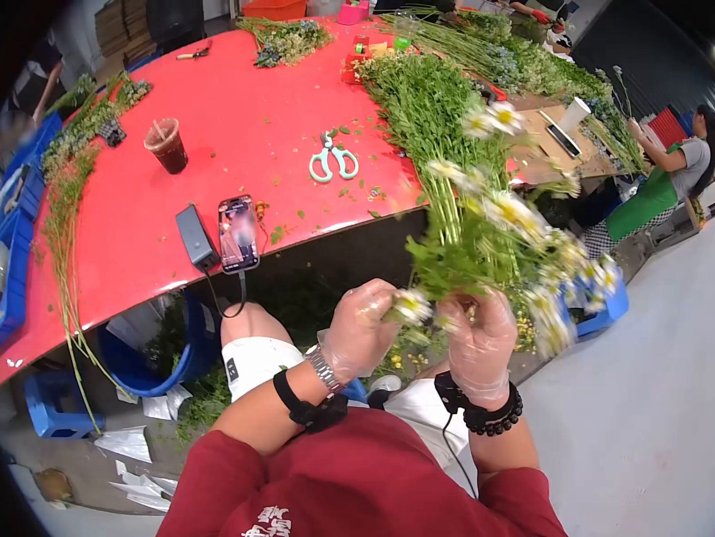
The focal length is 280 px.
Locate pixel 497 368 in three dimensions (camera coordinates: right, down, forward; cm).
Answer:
(14.5, 10.4, 24.8)

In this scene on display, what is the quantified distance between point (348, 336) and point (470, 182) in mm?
449

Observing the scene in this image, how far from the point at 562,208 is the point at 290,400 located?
6.944 ft

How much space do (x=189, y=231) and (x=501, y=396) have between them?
55.6 cm

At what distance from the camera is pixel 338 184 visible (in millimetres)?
566

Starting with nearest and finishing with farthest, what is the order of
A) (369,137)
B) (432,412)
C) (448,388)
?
(448,388), (432,412), (369,137)

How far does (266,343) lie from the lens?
56.8 centimetres

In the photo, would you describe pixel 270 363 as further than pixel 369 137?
No

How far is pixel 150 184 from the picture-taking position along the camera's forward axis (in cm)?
52.2

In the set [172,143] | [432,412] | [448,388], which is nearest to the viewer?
[448,388]

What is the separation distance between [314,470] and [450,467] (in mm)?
420

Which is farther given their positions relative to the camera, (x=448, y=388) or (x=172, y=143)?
(x=172, y=143)

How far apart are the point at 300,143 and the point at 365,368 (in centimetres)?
51.9

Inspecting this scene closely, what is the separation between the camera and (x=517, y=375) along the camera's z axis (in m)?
1.232

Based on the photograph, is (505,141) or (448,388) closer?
(448,388)

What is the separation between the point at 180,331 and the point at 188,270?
19.09 inches

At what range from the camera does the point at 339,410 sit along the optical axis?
343 mm

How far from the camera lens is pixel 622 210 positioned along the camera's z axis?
3.809 ft

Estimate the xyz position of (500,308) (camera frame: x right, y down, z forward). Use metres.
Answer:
(0.135, 0.037, 0.236)

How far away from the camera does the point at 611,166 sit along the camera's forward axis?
870mm

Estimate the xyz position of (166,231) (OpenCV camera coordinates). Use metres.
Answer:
(-0.412, -0.082, 0.481)

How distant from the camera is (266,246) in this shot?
50.8 cm

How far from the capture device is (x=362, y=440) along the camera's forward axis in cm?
33.0
